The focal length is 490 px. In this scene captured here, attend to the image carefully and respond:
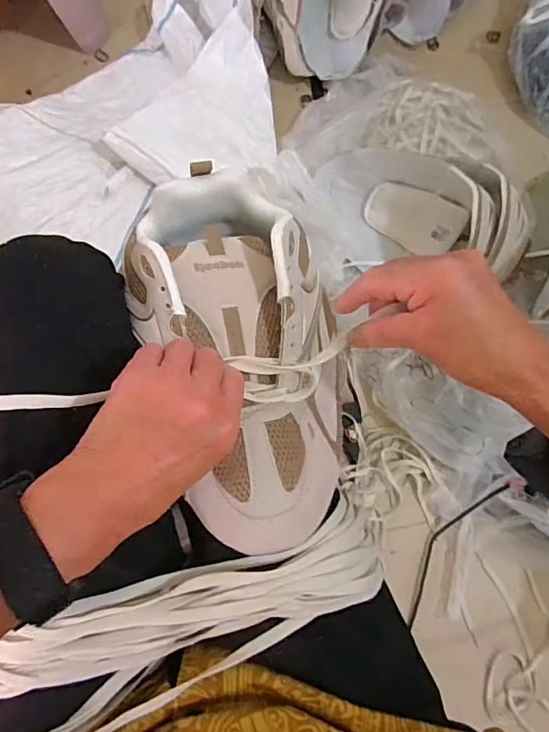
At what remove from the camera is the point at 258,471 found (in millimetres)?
313

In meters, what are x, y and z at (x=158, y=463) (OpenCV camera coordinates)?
(-0.058, 0.048, 0.237)

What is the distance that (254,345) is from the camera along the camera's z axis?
33.1cm

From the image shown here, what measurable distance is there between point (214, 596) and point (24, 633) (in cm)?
11.6

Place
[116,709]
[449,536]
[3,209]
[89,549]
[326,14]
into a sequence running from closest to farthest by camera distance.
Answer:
1. [89,549]
2. [116,709]
3. [3,209]
4. [449,536]
5. [326,14]

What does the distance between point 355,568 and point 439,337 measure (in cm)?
17.4

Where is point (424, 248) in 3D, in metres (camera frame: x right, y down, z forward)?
(0.209, -0.166, 0.716)

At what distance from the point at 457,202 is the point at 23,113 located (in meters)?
0.617

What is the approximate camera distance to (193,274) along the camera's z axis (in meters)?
0.328

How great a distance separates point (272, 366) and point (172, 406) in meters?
0.098

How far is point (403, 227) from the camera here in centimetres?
71.6

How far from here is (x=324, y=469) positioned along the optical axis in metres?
0.340

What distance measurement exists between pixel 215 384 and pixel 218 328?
0.220ft

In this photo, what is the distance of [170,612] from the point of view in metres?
0.307

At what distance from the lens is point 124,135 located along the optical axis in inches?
26.22

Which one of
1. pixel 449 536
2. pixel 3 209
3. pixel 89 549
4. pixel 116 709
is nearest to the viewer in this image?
pixel 89 549

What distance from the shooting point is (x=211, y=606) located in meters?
0.311

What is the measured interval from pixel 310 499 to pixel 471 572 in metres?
0.478

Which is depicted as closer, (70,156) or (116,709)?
(116,709)

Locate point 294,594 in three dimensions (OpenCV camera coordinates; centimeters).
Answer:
(1.2, 14.7, 31.6)

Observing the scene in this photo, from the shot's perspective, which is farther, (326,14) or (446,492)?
(326,14)

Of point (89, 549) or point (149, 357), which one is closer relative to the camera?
point (89, 549)

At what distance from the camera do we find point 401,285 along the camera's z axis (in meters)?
0.274
